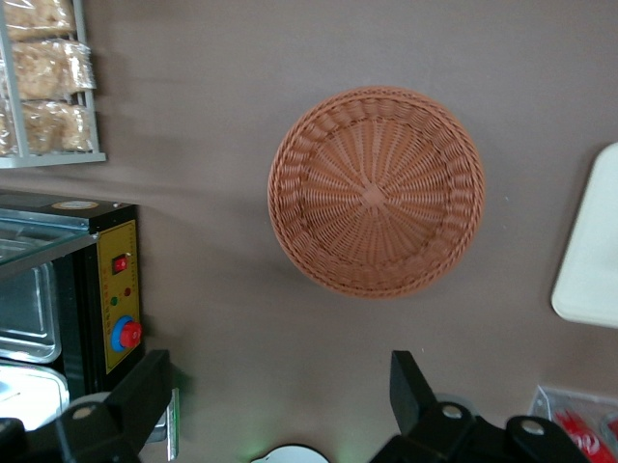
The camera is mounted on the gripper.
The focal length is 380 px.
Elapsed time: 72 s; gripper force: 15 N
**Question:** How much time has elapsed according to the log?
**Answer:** The elapsed time is 72 s.

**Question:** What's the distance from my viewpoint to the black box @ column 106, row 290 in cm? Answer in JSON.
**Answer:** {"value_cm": 55.6}

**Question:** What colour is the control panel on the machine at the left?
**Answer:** Yellow

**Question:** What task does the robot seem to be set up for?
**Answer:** Handling food items

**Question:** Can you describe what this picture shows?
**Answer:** A view from above of a grey surface with a round woven basket, a black and yellow machine with buttons, a rack of bagged food, a white board and dark gripper parts along the bottom edge.

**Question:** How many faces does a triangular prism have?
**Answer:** Five

